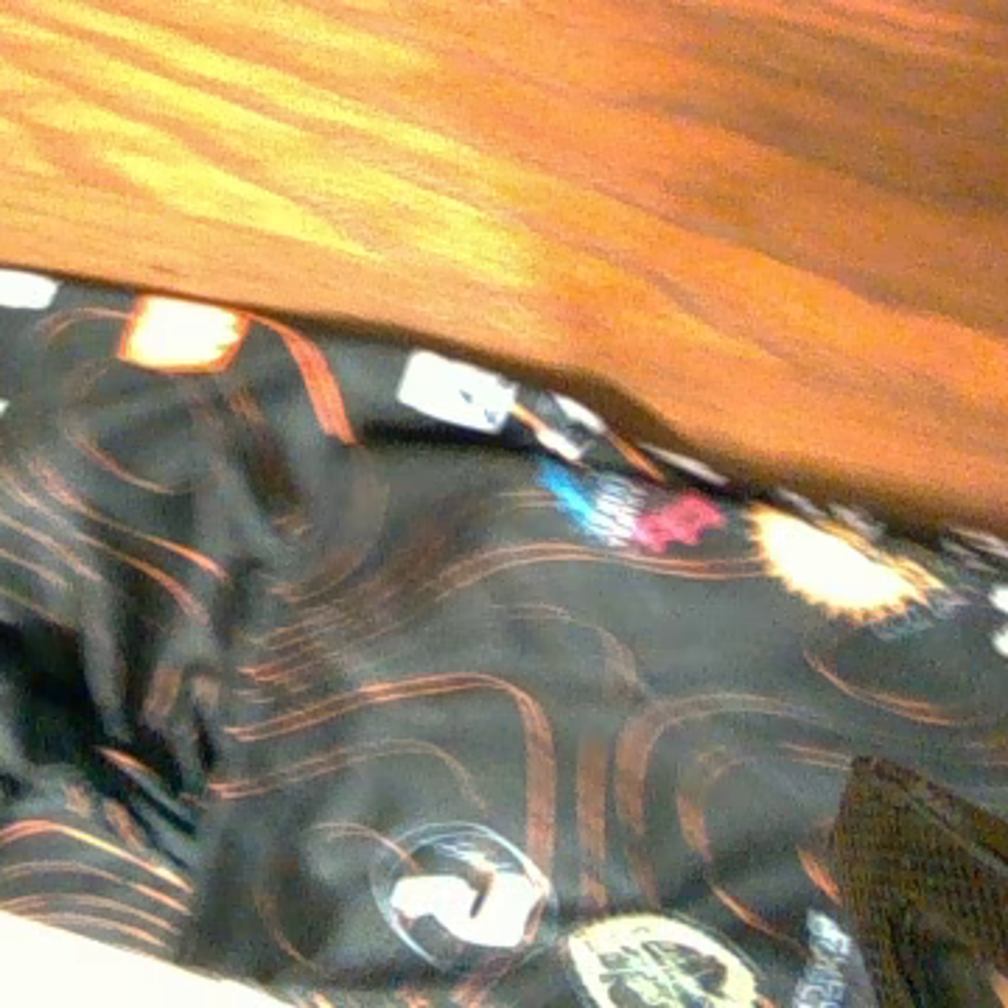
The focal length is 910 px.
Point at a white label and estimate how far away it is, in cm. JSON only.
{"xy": [460, 393], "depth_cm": 23.0}
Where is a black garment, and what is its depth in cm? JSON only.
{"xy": [385, 695], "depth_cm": 23.0}
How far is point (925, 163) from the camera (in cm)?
21.2
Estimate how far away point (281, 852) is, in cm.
23.8
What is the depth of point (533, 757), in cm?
22.2
